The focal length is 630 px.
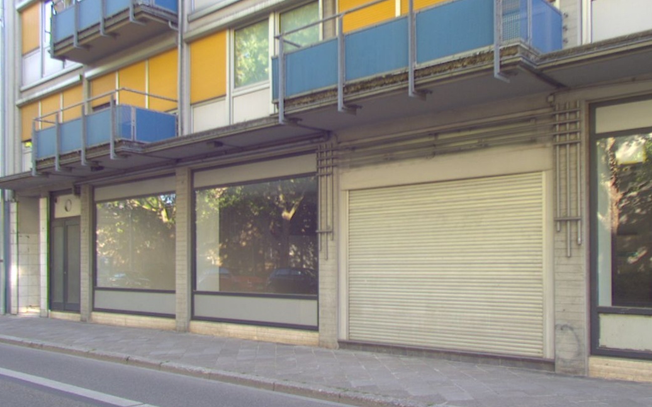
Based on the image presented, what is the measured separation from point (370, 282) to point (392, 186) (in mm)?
1517

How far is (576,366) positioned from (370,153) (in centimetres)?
437

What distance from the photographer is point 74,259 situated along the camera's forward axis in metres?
16.2

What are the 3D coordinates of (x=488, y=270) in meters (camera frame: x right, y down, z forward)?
(2.25, 0.92, 8.76)

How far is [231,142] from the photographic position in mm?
11424

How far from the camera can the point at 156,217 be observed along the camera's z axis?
674 inches

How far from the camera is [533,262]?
8411 millimetres

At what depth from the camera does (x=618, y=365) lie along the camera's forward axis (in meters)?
7.61

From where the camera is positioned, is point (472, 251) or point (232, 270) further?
point (232, 270)

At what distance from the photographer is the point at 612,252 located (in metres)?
8.29

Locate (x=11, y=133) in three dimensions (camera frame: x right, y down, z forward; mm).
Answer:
(-9367, -2033, 18600)

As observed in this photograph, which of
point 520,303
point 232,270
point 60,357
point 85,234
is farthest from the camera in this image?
point 232,270

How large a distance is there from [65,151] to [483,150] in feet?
30.0

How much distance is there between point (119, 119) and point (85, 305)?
217 inches

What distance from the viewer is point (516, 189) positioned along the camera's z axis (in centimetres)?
864

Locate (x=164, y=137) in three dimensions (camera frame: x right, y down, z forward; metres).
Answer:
(-3.35, -1.32, 13.04)

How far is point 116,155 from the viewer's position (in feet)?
40.9

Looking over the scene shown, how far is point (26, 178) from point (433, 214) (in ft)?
37.1

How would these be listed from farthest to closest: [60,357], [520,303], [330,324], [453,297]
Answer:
[60,357] > [330,324] > [453,297] > [520,303]

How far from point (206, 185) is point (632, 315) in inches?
324

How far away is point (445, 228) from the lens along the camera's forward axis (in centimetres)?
924

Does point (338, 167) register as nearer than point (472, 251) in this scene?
No
